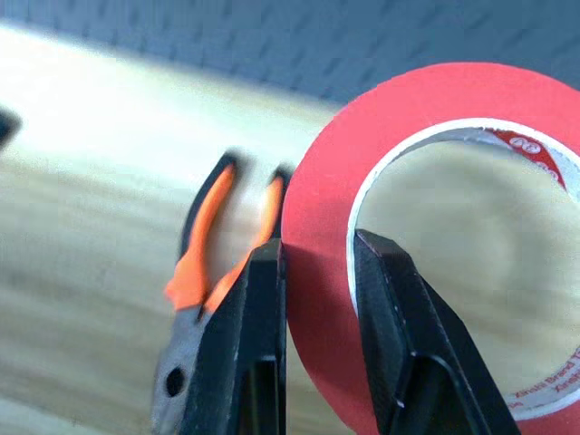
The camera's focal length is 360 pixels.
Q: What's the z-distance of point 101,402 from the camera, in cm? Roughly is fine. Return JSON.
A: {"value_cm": 17}
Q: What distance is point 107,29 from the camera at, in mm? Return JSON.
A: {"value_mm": 251}
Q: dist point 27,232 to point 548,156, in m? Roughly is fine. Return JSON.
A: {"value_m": 0.25}
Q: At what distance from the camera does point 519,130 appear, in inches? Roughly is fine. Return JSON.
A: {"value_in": 4}
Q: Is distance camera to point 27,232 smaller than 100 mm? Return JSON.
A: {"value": false}
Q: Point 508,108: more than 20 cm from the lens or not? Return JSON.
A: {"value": false}
